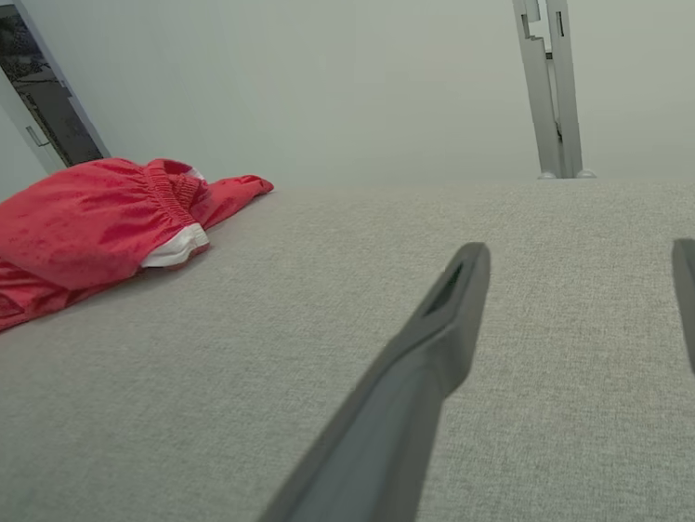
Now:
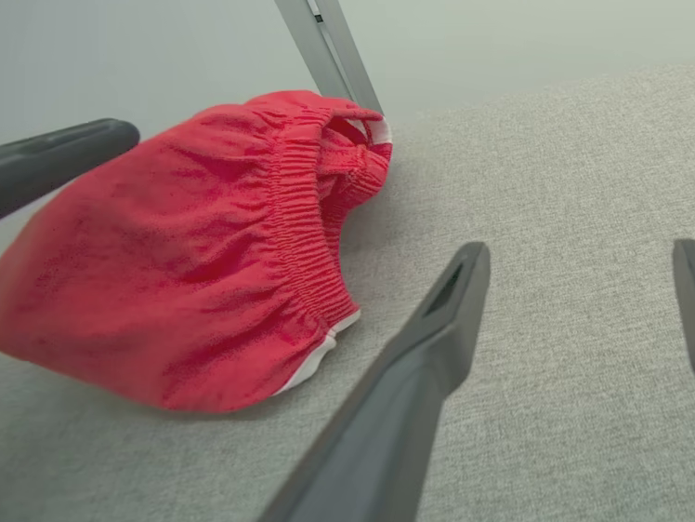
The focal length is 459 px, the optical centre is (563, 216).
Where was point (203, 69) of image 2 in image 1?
[449, 104]
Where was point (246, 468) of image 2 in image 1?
[559, 487]
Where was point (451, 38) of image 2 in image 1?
[660, 108]
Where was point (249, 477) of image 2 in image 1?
[562, 497]
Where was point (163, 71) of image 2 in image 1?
[419, 101]
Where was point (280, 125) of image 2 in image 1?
moved
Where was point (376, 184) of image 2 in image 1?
hidden
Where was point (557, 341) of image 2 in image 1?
out of view
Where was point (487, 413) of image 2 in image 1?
out of view
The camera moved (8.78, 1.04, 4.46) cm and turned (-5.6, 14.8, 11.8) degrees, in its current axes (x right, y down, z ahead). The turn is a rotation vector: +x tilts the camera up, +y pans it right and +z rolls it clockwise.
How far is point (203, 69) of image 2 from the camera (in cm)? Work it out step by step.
Match in image 1: (449, 104)
Lens distortion: too large to triangulate
Depth by eye ≈ 64.4 cm
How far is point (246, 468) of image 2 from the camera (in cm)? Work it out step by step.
Match in image 1: (559, 487)
Lens distortion: too large to triangulate
Depth by eye ≈ 17.0 cm
